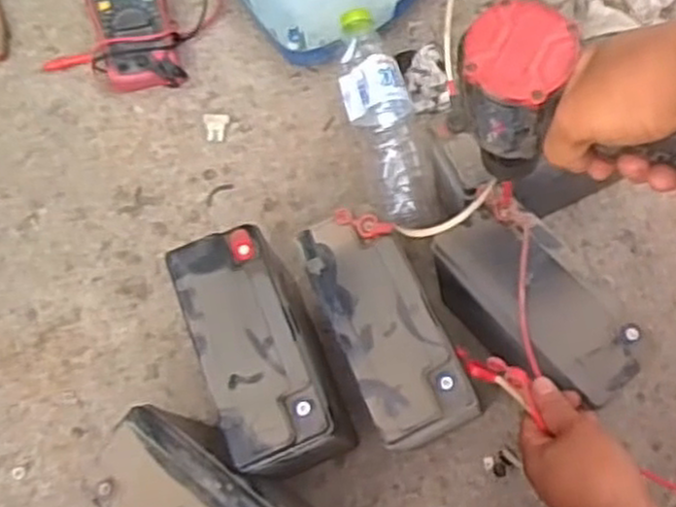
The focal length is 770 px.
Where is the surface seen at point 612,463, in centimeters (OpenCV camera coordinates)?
(16.7, 12.7, 45.1)

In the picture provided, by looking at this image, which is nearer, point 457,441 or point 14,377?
point 457,441

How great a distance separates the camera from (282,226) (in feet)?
2.60

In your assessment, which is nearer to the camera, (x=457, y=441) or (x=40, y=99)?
(x=457, y=441)

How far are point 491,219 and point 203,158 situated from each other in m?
0.36

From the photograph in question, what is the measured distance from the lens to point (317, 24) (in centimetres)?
83.8

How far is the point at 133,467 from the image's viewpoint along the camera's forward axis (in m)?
0.57

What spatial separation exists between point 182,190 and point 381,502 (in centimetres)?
36.8

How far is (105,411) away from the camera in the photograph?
30.21 inches

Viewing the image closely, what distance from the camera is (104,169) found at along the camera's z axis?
817 mm

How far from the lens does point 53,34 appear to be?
0.86 m

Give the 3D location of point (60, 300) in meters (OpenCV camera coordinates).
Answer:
(-0.266, 0.045, 0.794)

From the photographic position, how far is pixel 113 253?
2.620 ft

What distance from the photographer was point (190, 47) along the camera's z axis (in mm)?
841

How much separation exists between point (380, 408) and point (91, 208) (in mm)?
411

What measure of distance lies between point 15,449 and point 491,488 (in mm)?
442

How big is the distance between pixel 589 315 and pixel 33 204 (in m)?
0.57

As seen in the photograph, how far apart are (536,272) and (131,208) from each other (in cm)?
43.5

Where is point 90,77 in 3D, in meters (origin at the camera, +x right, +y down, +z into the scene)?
(-0.253, -0.186, 0.839)

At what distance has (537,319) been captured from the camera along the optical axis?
0.55 meters
